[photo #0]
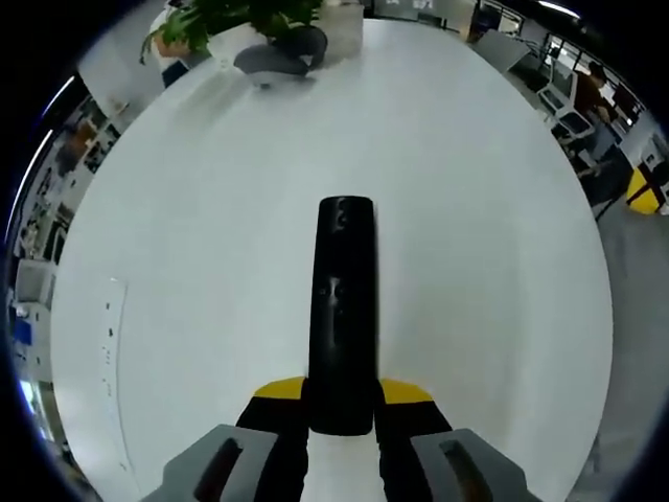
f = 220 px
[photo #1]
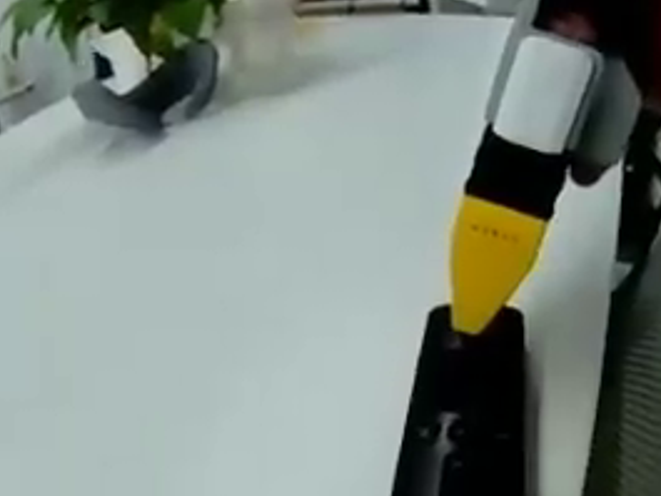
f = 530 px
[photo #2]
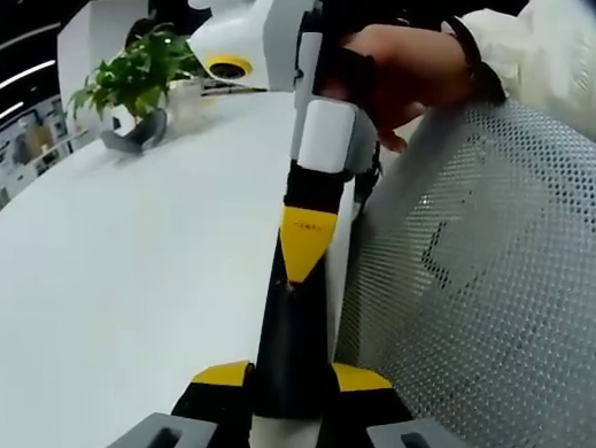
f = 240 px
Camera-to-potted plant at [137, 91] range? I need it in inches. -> 16.7 inches
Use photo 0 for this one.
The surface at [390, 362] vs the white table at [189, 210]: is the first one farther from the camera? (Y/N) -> N
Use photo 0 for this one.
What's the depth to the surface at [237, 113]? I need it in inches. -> 8.7 inches
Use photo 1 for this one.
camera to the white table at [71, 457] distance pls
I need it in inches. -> 6.9 inches
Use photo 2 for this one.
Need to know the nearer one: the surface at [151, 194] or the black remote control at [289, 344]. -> the black remote control at [289, 344]
